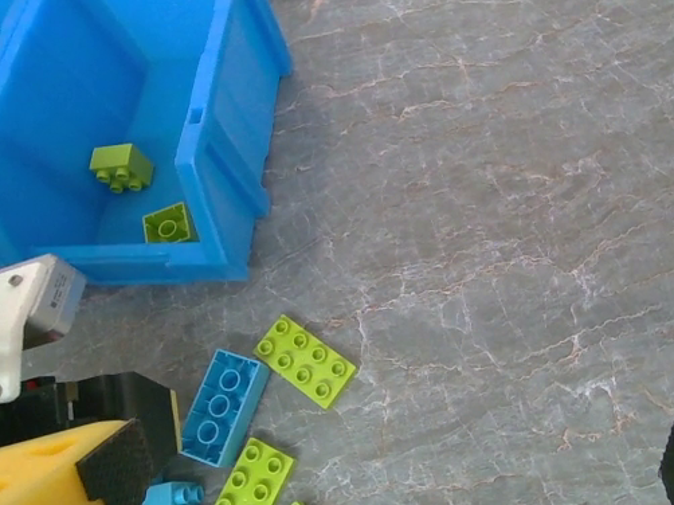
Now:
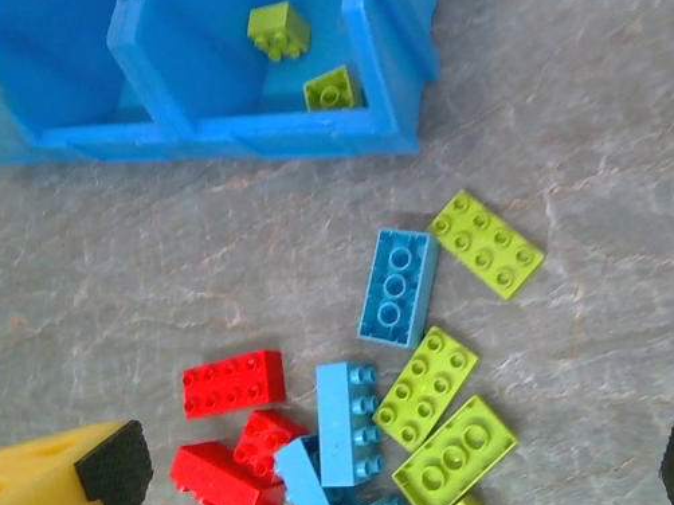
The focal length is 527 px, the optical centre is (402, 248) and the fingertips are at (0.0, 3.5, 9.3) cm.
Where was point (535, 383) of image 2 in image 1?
[351, 484]
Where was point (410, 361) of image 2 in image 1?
[231, 474]
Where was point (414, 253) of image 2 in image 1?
[243, 375]
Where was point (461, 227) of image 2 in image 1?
[283, 348]
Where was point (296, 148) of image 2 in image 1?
[131, 275]
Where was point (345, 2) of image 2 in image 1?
[178, 157]
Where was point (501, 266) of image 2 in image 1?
[320, 379]
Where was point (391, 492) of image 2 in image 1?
out of view
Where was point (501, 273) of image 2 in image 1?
[319, 385]
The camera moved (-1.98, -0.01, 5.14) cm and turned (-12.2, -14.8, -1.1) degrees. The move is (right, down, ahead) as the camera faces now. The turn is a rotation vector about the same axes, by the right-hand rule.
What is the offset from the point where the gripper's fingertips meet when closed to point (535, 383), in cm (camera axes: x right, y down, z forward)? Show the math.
Same point in image 1: (351, 484)
Lens distortion: small
Corrected for the turn = (351, 484) rotated by (12.2, 14.8, 1.1) degrees = (484, 360)
Parallax in x = 484 − 535 = -51 px
Pixels from centre = 484 − 402 = 82 px
Depth = (focal length × move right − pixels from centre × move ahead) ÷ parallax = (527 × (-1.98) − 82 × 5.14) ÷ (-51) = (-1043.46 − 421.48) ÷ (-51) = -1464.94 ÷ (-51) = 28.7 cm
Right of the camera = (x − centre x) × depth ÷ focal length = (535 − 402) × 28.7 ÷ 527 = 7.2 cm
Down from the camera = (y − centre y) × depth ÷ focal length = (383 − 248) × 28.7 ÷ 527 = 7.4 cm
From the fingertips = (right, down, depth) − fingertips = (7.2, 7.4, 28.7) − (0.0, 3.5, 9.3) = (7.2, 3.9, 19.4) cm
Between the fingers? no
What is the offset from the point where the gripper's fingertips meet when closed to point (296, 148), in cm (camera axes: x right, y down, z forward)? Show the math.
Same point in image 1: (131, 275)
Lens distortion: small, but the point shifts too little to triangulate reliably
Depth ≈ 32.9 cm
Right of the camera = (x − centre x) × depth ÷ focal length = (296 − 402) × 32.9 ÷ 527 = -6.6 cm
Down from the camera = (y − centre y) × depth ÷ focal length = (148 − 248) × 32.9 ÷ 527 = -6.2 cm
From the fingertips = (right, down, depth) − fingertips = (-6.6, -6.2, 32.9) − (0.0, 3.5, 9.3) = (-6.6, -9.7, 23.6) cm
Between the fingers? no
